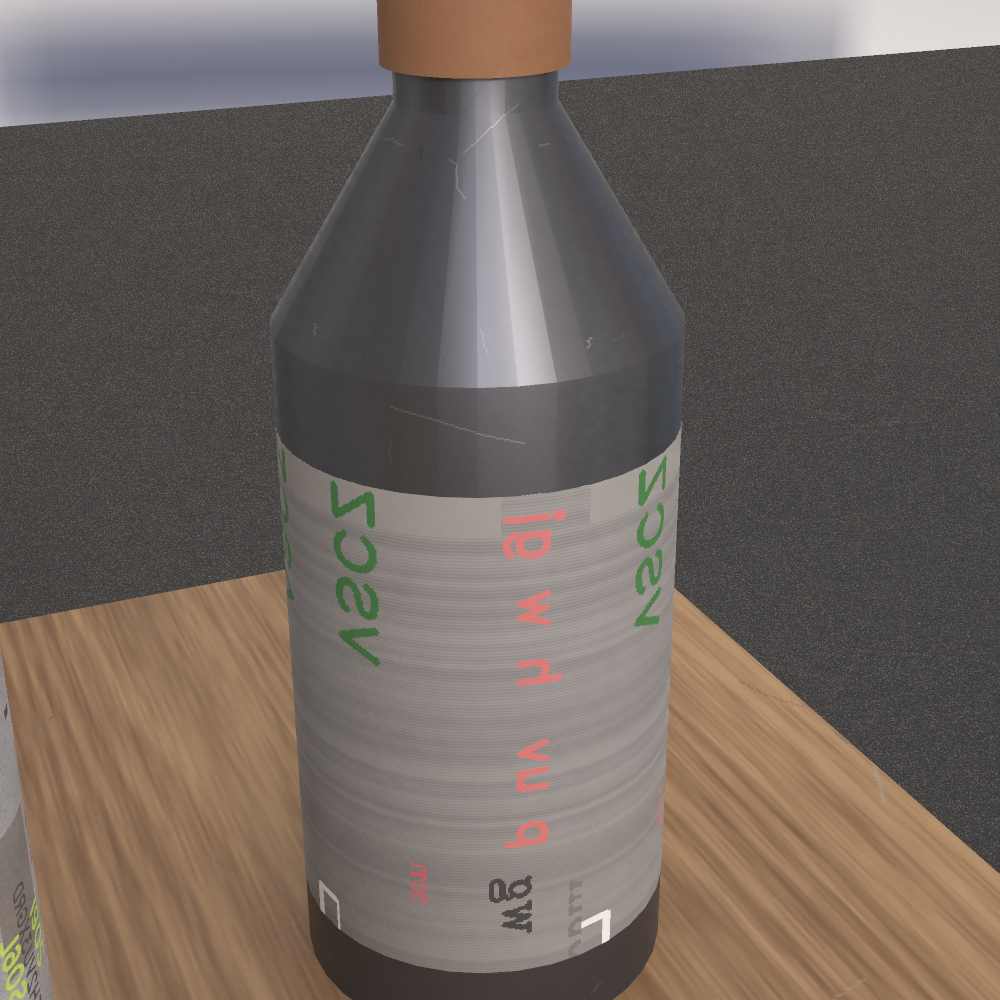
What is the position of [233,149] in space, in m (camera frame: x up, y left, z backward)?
(0.893, 0.679, -4.086)

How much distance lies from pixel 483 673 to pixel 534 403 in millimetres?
46

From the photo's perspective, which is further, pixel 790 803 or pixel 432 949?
pixel 790 803

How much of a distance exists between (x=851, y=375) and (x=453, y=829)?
7.774ft

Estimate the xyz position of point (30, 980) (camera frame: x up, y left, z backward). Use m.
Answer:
(-0.078, 0.077, -0.262)

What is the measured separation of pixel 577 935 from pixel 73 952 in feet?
0.327

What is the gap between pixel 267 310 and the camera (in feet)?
9.429

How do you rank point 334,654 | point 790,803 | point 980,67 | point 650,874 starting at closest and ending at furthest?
point 334,654, point 650,874, point 790,803, point 980,67

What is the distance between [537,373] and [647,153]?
3.897 metres

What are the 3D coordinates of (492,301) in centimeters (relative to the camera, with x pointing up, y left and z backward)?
(2.9, 0.1, -23.7)

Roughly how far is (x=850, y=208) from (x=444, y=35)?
3420 mm

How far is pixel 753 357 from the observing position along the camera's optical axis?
2.635m

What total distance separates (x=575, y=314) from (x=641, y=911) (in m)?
0.119

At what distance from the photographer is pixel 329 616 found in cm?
26.3

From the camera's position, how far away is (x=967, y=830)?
1.464 meters

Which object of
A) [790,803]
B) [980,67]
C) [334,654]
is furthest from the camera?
[980,67]

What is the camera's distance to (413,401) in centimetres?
23.8

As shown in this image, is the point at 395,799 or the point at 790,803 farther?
the point at 790,803

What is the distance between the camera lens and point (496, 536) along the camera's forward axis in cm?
24.6

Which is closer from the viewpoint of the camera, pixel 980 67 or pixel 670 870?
pixel 670 870

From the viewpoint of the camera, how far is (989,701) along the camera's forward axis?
5.464ft

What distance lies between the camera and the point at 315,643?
0.269 m

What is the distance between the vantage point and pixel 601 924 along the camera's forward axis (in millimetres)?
286
